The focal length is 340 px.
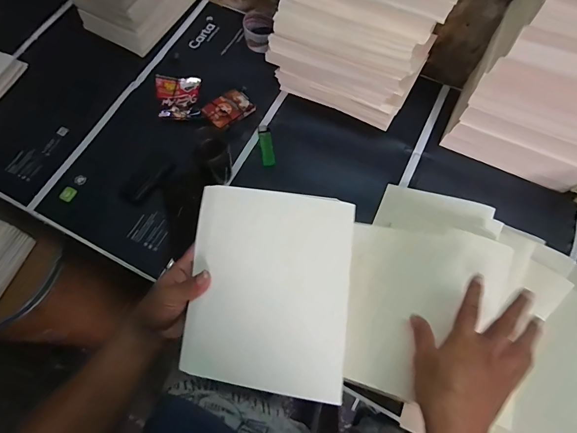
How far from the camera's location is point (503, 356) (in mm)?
361

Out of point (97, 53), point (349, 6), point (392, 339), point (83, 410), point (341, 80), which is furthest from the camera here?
point (97, 53)

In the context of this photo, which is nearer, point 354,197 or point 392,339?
point 392,339

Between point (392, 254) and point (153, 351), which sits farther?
point (392, 254)

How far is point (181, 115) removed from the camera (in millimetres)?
646

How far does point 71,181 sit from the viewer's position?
611 mm

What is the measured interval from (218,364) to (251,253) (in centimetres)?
12.8

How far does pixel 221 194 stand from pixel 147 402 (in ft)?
1.316

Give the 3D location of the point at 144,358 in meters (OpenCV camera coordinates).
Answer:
(-0.182, 0.179, 0.423)

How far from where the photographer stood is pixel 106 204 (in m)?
0.591

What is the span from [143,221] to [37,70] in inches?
19.19

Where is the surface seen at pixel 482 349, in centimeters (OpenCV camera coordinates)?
(19.5, 13.4, 35.6)

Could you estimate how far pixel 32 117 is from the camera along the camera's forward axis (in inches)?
29.73

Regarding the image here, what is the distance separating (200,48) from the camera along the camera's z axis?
2.400 feet

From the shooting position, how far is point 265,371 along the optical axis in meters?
0.372

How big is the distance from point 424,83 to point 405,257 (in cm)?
40.7

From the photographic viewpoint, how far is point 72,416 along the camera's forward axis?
0.371 metres

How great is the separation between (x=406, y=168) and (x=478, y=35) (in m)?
0.259

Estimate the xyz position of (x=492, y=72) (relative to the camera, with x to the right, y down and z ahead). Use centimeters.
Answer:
(28.1, -20.0, 48.8)

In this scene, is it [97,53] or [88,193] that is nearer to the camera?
[88,193]

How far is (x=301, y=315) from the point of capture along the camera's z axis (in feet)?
1.268

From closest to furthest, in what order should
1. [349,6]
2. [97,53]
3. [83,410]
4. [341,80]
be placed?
1. [83,410]
2. [349,6]
3. [341,80]
4. [97,53]

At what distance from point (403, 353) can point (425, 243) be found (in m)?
0.148
